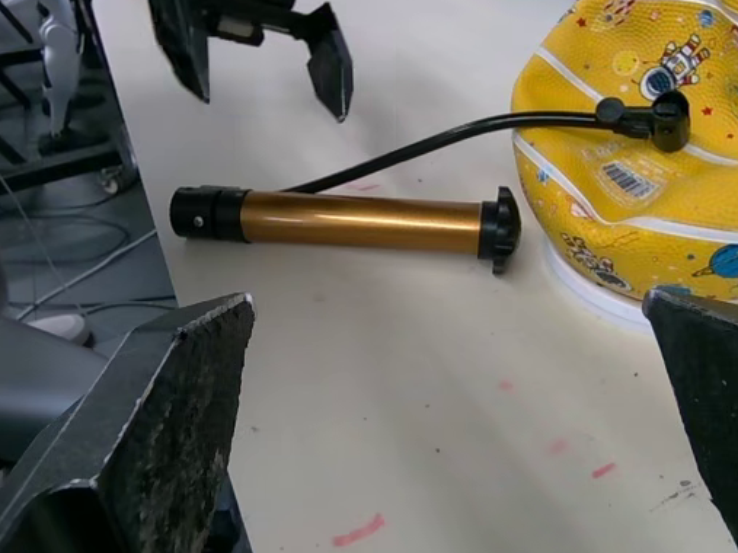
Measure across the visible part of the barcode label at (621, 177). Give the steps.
True span ~ 2.7 cm
Endpoints: (602, 166), (651, 194)
Apparent span = sqrt((651 - 602)**2 + (194 - 166)**2) = 56 px
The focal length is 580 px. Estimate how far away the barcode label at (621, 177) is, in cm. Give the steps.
Distance from the camera = focal length * true span / apparent span = 580 * 2.7 / 56 = 28.0 cm
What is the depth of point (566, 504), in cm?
21.3
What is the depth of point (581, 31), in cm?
29.7
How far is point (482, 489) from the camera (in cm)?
21.8
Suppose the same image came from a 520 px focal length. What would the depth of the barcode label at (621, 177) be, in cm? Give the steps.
Distance from the camera = focal length * true span / apparent span = 520 * 2.7 / 56 = 25.1 cm
